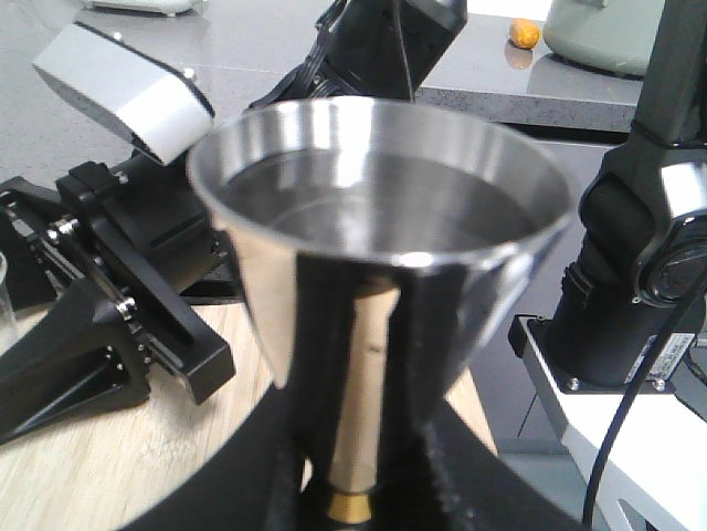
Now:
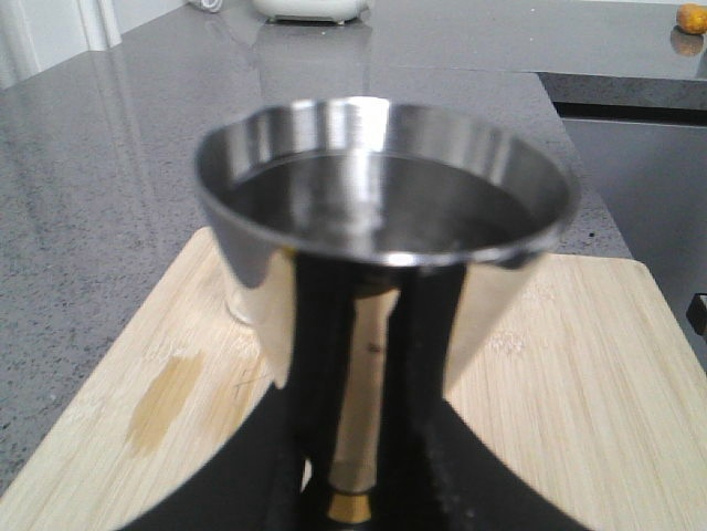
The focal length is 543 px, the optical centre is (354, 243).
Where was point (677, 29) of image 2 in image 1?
[510, 42]
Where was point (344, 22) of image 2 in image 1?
[175, 14]
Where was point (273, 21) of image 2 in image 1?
[90, 8]
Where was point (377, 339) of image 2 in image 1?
moved
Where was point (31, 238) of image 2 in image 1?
out of view
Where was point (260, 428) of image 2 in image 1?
on the gripper
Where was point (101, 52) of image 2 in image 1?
out of view
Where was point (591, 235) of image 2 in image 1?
hidden
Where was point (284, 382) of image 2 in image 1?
on the gripper
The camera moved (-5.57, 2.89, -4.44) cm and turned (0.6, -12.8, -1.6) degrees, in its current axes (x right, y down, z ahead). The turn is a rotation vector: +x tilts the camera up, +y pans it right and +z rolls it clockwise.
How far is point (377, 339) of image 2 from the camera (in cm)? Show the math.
Same point in image 1: it moved, so can't triangulate
Estimated depth ≈ 6.5 cm
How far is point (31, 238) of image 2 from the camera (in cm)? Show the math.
Same point in image 1: out of view, so can't triangulate
Estimated depth ≈ 37.4 cm
